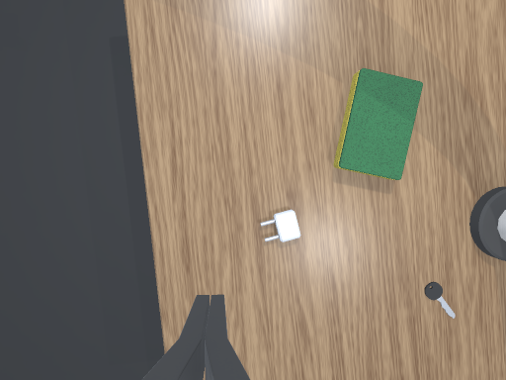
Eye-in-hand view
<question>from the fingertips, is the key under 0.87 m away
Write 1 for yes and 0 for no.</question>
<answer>1</answer>
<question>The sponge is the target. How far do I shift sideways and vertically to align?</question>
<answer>right 0.165 m; up 0.066 m</answer>
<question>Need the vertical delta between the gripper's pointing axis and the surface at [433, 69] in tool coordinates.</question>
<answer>up 0.130 m</answer>
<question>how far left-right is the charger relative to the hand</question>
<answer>right 0.063 m</answer>
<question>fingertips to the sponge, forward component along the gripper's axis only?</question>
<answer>0.296 m</answer>
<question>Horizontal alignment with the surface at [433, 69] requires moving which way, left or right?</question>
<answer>right</answer>
